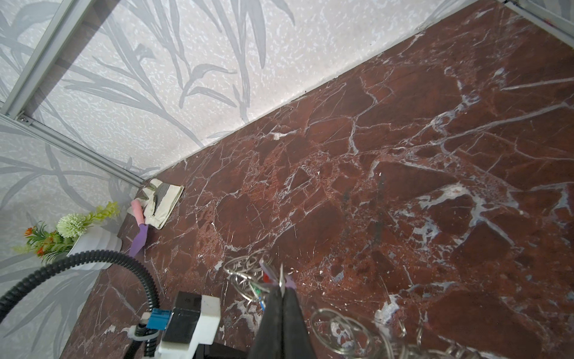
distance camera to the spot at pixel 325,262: 28.7 cm
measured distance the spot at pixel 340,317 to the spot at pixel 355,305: 2.3 cm
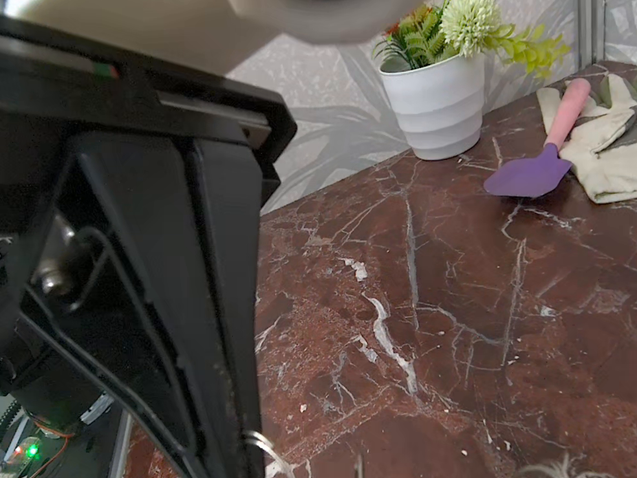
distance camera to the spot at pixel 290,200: 71.8 cm
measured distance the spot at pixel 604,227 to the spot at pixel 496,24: 23.4 cm
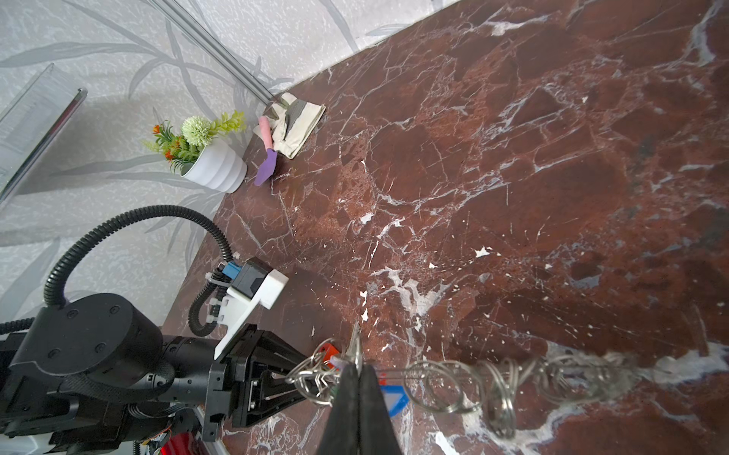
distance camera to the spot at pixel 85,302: 20.2 cm
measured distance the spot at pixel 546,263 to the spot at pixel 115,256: 86.0 cm
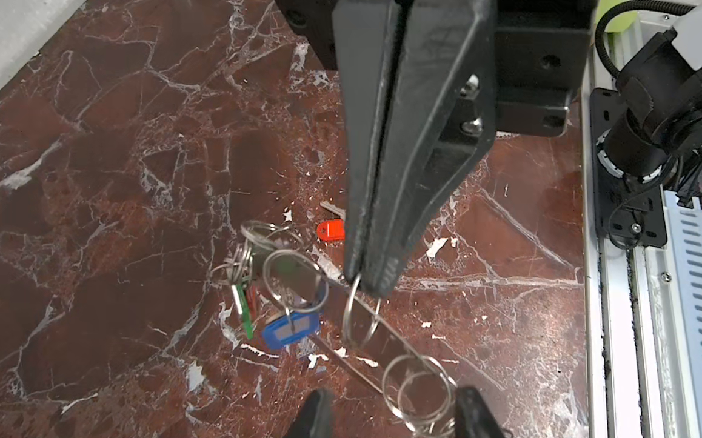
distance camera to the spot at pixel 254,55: 54.8 cm
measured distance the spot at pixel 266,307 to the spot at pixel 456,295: 18.0 cm
